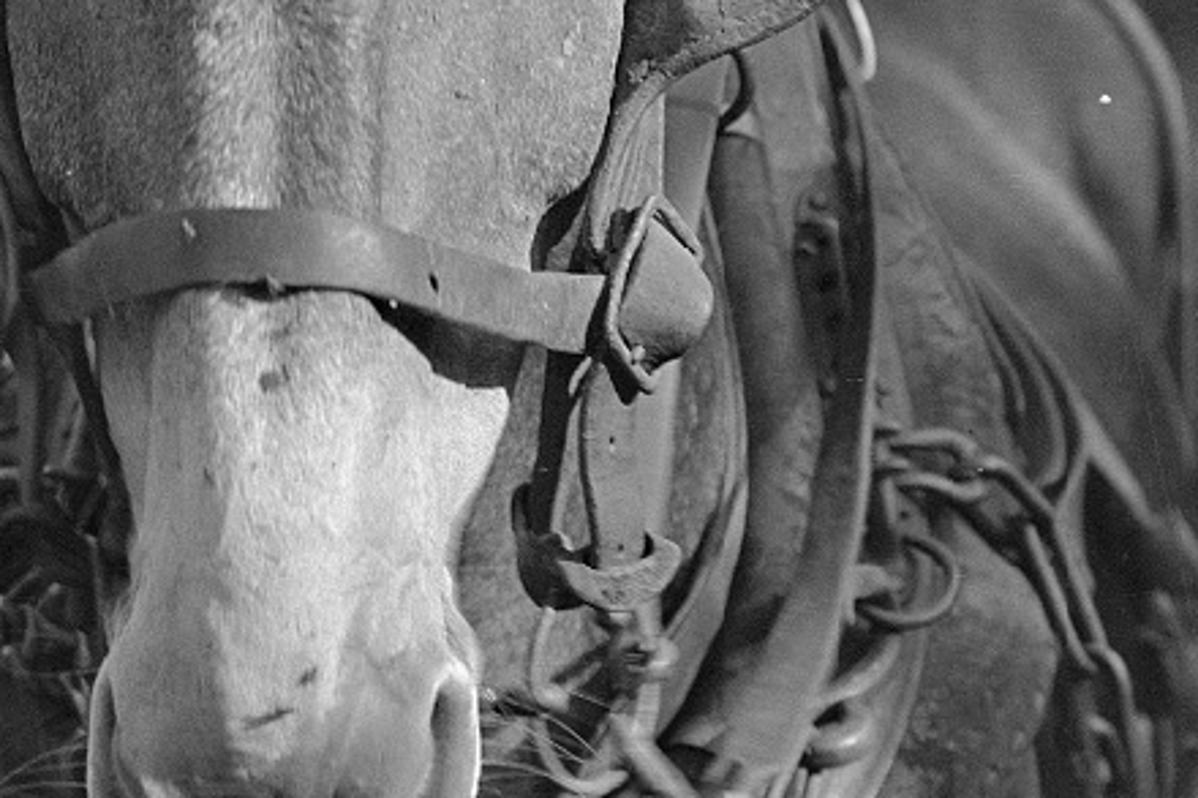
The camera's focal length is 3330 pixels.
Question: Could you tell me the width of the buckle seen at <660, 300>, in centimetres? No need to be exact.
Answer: around 3 cm

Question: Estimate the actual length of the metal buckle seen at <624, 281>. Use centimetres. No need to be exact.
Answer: around 5 cm

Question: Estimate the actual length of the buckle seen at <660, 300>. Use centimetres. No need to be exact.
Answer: around 6 cm

